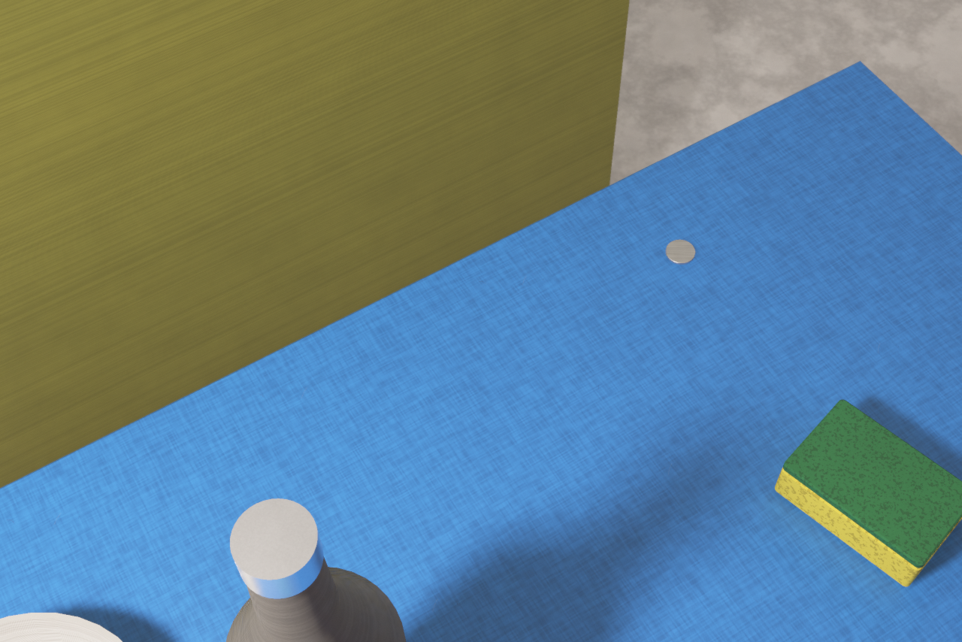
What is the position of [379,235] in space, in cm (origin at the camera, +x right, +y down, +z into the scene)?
(-10.4, -8.8, 132.8)

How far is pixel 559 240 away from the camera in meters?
0.884

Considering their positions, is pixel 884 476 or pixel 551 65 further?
pixel 551 65

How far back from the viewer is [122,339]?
122.7 centimetres

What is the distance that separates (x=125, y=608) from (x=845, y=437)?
0.431 meters

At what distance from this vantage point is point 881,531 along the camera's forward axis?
28.54 inches

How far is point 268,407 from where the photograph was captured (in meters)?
0.814

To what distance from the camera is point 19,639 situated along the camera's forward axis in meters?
0.691

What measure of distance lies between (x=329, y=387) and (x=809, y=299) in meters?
0.321

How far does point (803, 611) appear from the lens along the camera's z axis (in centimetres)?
73.6

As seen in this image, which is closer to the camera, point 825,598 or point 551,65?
point 825,598

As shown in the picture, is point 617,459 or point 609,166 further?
point 609,166

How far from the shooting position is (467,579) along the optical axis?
0.749 meters

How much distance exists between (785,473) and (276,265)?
658mm

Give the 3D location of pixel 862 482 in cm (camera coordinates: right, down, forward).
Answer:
(22.0, 9.3, 74.2)

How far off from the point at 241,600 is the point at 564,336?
0.263 m

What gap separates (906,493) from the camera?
738mm

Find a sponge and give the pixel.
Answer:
(872, 492)
